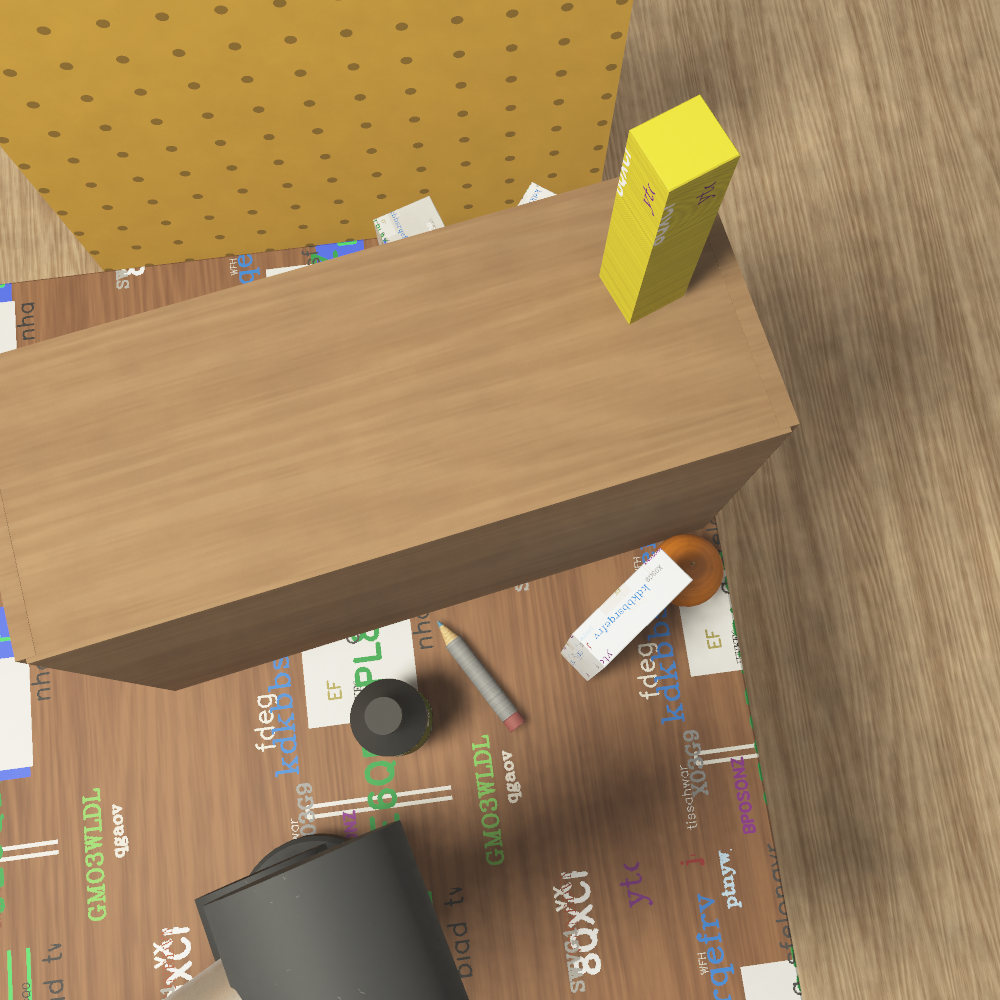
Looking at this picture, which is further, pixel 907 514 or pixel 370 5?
pixel 907 514

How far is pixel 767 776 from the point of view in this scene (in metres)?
1.79

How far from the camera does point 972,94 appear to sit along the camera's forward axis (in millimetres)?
2061

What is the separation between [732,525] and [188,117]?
1.08 meters

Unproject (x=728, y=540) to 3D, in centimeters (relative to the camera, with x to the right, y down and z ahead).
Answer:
(38.7, 6.9, 187.6)

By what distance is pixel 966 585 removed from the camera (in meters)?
1.86

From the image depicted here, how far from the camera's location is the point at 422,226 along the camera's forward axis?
1047 millimetres

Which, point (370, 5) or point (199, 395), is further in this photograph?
point (370, 5)

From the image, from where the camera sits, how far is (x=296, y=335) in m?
0.75

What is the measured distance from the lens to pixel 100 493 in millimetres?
730

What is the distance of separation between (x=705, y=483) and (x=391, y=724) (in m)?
0.31

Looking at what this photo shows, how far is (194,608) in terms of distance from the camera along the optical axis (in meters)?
0.71

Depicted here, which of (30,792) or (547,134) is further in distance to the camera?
(547,134)

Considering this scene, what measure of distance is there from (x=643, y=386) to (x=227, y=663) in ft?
1.49

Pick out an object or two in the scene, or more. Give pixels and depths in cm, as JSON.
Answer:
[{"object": "marker", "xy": [481, 679], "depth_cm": 101.2}]

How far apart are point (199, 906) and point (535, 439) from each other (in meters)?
0.42

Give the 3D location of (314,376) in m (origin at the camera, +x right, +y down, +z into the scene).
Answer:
(-0.125, -0.083, 0.748)

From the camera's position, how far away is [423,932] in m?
0.53
